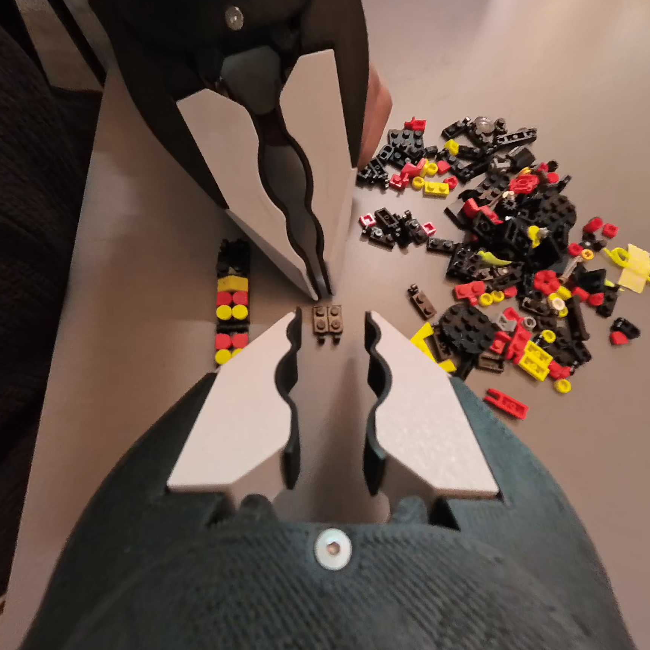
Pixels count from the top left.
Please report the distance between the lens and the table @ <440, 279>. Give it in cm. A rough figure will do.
Depth: 19 cm.
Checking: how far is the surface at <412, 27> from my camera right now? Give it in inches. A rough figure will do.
I'd say 10 in.
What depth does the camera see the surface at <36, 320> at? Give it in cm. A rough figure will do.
The camera is 15 cm from the surface at <36, 320>.
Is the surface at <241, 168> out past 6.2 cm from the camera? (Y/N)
Y
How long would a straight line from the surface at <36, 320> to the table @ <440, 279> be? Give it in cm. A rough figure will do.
approx 21 cm
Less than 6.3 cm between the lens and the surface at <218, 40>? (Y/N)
N
